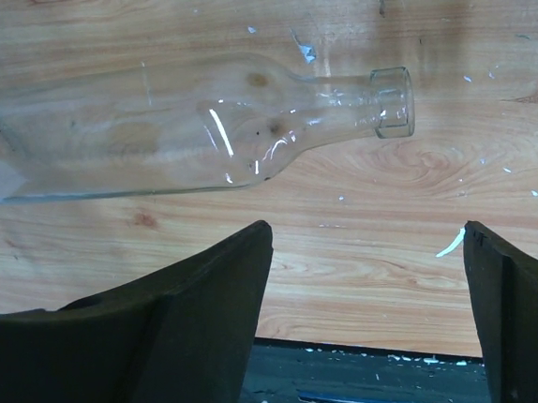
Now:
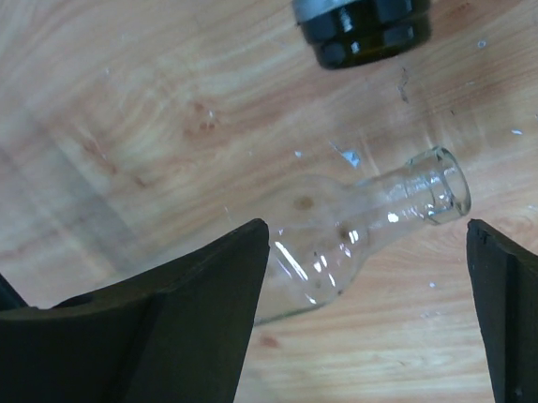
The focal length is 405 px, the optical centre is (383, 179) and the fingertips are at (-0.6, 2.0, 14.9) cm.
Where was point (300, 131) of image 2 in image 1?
[263, 7]
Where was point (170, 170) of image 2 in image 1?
out of view
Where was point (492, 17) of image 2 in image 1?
out of view
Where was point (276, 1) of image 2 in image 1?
out of view
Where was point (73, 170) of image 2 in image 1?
out of view
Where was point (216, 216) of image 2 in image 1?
[129, 68]
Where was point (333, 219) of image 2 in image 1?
[278, 107]
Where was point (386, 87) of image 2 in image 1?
out of view
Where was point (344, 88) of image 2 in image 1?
out of view
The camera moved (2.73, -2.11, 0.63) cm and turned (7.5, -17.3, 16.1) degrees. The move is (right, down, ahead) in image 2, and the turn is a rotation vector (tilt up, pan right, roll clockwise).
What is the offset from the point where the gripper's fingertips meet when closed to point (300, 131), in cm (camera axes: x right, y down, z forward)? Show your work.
Same point in image 1: (263, 7)
Lens distortion: small
With the camera's turn undone = (263, 7) rotated by (-7.5, 17.3, -16.1) degrees = (358, 93)
Shift in x = 358 − 300 = 58 px
Pixels from centre = 358 − 383 = -25 px
Depth = (focal length × move right − pixels from centre × move ahead) ÷ shift = (405 × 2.73 − (-25) × 0.63) ÷ 58 = (1105.65 − (-15.75)) ÷ 58 = 1121.4 ÷ 58 = 19.3 cm
Right of the camera = (x − centre x) × depth ÷ focal length = (300 − 383) × 19.3 ÷ 405 = -4.0 cm
Down from the camera = (y − centre y) × depth ÷ focal length = (131 − 179) × 19.3 ÷ 405 = -2.3 cm
From the fingertips = (right, down, depth) − fingertips = (-4.0, -2.3, 19.3) − (-0.6, 2.0, 14.9) = (-3.4, -4.3, 4.4) cm
Between the fingers? no
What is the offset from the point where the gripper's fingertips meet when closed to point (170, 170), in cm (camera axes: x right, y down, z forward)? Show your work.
Same point in image 1: out of view, so can't triangulate
Depth ≈ 23.8 cm
Right of the camera = (x − centre x) × depth ÷ focal length = (170 − 383) × 23.8 ÷ 405 = -12.5 cm
Down from the camera = (y − centre y) × depth ÷ focal length = (170 − 179) × 23.8 ÷ 405 = -0.5 cm
From the fingertips = (right, down, depth) − fingertips = (-12.5, -0.5, 23.8) − (-0.6, 2.0, 14.9) = (-11.9, -2.5, 8.9) cm
Between the fingers? no
